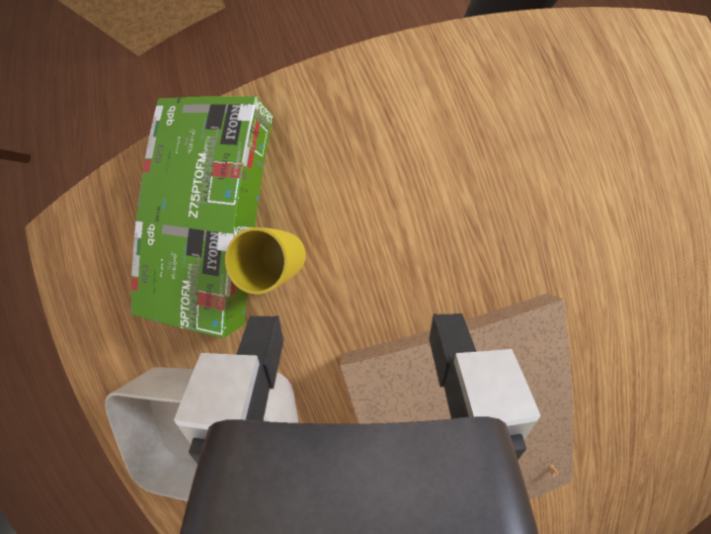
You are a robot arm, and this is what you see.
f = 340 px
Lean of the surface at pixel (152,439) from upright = 0°
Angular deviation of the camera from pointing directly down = 6°
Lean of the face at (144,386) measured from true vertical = 0°
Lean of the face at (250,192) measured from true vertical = 0°
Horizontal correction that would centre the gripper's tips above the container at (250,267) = 6.7cm
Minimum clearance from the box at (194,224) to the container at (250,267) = 0.7cm
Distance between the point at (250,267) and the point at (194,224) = 5.1cm
